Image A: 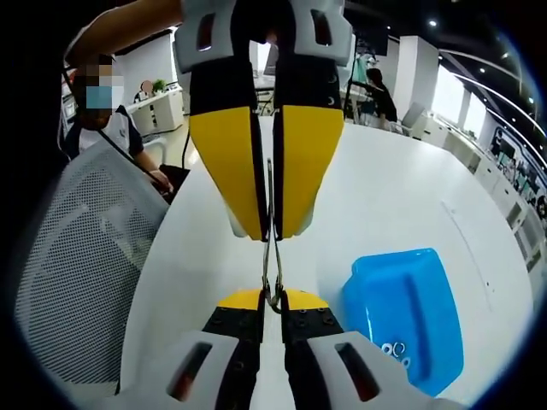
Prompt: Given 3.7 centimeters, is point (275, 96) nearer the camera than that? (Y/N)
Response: N.

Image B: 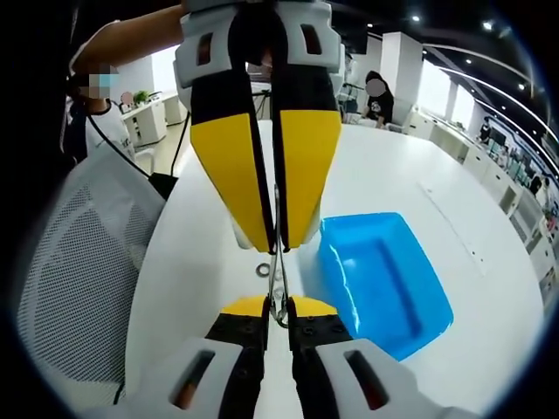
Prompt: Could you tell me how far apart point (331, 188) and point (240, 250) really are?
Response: About 20.3 centimeters.

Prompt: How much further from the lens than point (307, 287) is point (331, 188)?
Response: About 13.9 centimeters.

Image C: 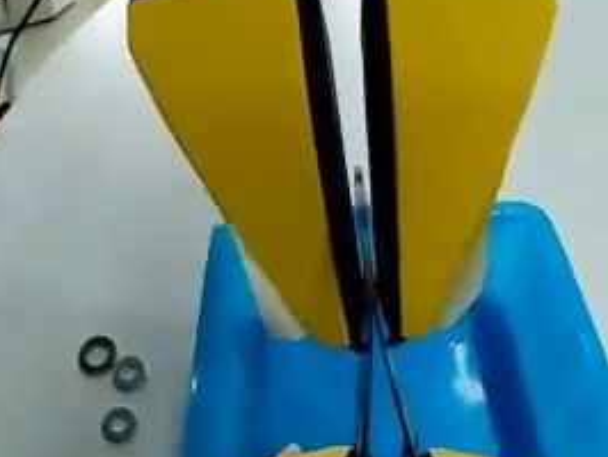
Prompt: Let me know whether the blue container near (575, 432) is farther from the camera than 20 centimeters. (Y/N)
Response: N.

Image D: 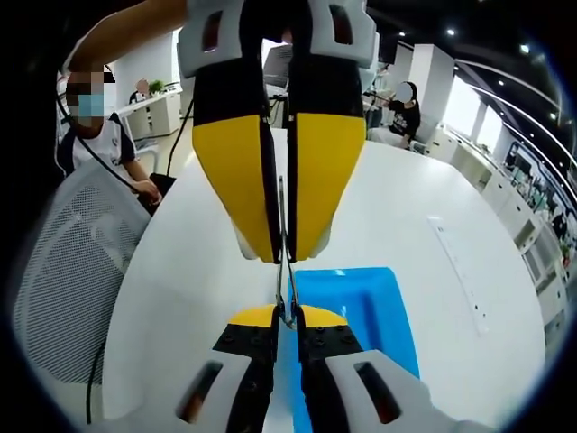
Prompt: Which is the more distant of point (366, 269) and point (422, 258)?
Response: Point (422, 258).

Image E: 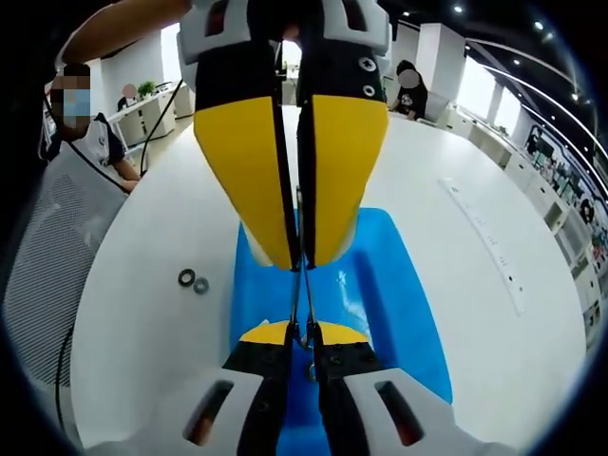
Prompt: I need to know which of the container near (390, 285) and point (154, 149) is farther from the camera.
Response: Point (154, 149).

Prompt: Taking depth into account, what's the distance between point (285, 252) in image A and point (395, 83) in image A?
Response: About 464.7 centimeters.

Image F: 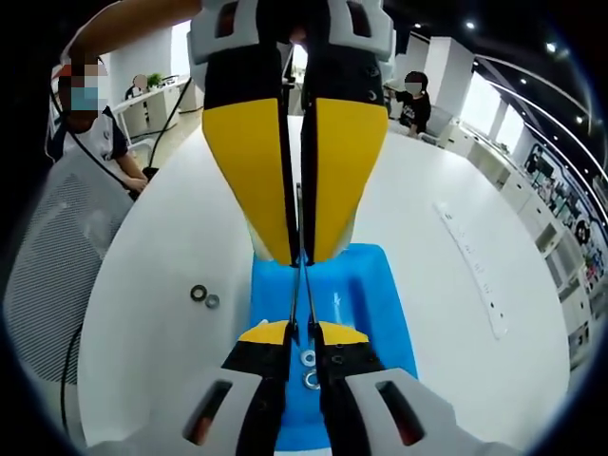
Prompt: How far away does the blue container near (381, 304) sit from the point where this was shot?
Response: About 16.8 centimeters.

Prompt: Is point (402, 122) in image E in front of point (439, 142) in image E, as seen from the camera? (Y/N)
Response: N.

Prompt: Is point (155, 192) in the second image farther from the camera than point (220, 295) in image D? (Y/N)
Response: Y.

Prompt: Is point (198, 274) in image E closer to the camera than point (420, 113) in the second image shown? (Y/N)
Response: Y.

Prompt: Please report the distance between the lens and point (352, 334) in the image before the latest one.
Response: About 8.6 centimeters.

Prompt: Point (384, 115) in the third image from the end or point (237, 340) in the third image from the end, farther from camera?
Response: Point (384, 115) in the third image from the end.

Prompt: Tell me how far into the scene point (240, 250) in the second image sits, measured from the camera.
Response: About 23.2 centimeters.

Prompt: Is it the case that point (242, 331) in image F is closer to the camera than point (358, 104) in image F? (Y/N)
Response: N.

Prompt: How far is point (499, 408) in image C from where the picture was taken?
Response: About 16.1 centimeters.

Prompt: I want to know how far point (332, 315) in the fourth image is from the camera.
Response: About 9.0 centimeters.

